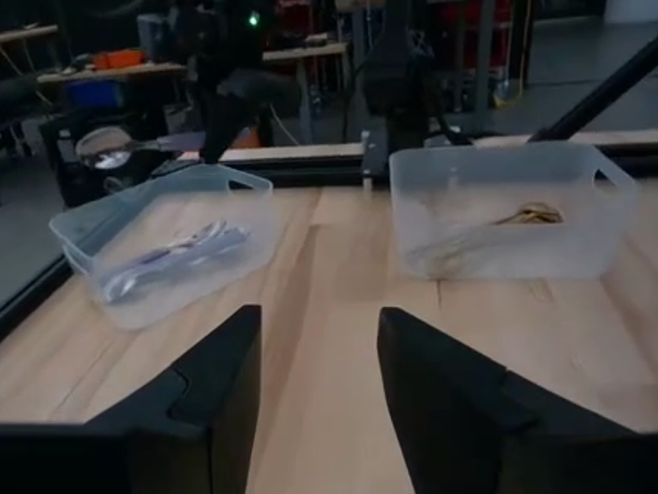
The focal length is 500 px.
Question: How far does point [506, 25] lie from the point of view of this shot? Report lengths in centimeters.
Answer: 360.7

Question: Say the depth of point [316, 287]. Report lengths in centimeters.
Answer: 46.1

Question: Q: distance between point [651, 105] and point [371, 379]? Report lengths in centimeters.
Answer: 401.1

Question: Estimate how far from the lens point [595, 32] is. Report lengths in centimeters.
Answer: 524.2

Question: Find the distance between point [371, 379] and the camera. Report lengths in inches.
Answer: 13.9

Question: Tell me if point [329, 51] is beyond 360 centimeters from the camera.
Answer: No.

